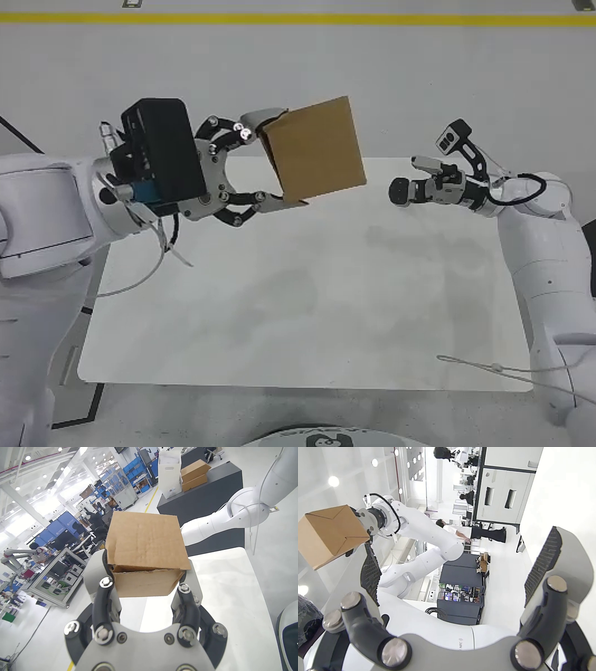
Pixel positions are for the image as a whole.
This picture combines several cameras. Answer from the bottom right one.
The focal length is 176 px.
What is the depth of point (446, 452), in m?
2.384
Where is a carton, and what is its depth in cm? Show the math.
Pixel: (327, 536)
Edge pixels: (314, 511), (340, 555)
Size in the image = √((340 − 314)² + (555 − 511)²) = 51 px
Real size ≈ 8.5 cm
Distance from the camera = focal length × real size / size in the image = 176 × 8.5 / 51 = 29.3 cm
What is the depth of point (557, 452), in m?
0.537
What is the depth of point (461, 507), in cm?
574.9
